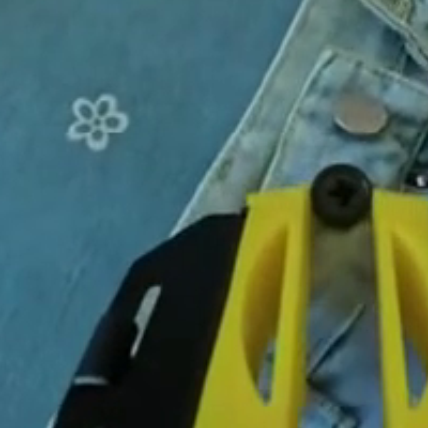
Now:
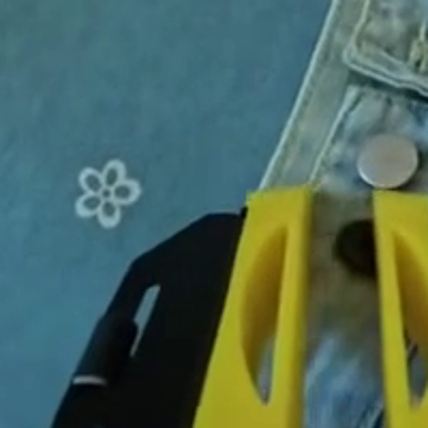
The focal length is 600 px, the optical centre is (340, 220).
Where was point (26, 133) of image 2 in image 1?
[28, 62]
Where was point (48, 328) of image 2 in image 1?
[31, 235]
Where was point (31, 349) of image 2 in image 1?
[13, 253]
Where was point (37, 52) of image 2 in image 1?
out of view
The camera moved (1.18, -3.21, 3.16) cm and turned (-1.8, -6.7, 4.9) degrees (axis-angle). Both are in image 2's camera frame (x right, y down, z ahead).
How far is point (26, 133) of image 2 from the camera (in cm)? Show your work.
In image 1: (28, 62)
Lens distortion: too large to triangulate
Estimated depth ≈ 22.5 cm
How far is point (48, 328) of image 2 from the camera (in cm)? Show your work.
In image 1: (31, 235)
Lens distortion: too large to triangulate
Estimated depth ≈ 20.7 cm
